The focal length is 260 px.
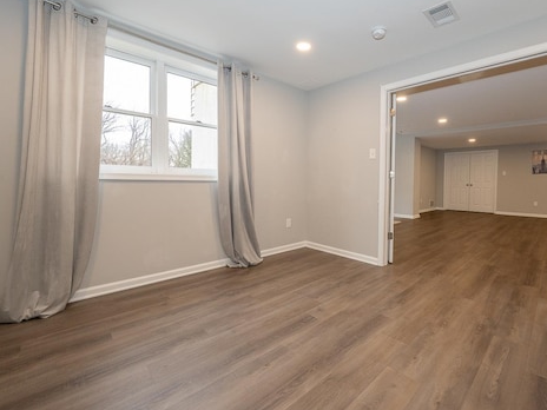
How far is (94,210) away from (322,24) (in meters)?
2.56

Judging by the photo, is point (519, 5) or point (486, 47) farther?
point (486, 47)

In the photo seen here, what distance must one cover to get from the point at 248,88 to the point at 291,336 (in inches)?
110

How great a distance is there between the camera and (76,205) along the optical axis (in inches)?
96.4

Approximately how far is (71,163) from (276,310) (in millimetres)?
2014

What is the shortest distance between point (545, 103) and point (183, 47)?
570 centimetres

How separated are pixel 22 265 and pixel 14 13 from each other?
1880 mm

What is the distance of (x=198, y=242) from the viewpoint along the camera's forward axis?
321 cm

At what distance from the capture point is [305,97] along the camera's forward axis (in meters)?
4.00

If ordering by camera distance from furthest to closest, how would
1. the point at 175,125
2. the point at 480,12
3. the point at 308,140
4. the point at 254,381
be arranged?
the point at 308,140, the point at 175,125, the point at 480,12, the point at 254,381

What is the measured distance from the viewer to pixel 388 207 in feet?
10.2

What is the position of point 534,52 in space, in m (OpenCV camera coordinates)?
(2.20, -1.28, 1.84)

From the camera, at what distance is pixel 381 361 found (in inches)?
59.7

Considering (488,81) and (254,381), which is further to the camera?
(488,81)

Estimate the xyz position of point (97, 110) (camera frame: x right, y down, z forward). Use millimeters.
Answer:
(-1448, -819, 2457)

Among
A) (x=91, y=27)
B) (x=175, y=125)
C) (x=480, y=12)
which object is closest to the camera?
(x=480, y=12)

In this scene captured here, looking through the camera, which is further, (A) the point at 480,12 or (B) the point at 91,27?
(B) the point at 91,27

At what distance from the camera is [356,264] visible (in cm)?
324

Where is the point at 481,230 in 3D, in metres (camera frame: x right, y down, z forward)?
(4.50, 0.54, 5.07)

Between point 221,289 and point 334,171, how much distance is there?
2.12 meters

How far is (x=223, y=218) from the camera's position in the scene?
3.20 m

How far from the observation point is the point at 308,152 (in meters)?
4.05

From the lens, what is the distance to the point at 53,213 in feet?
7.66
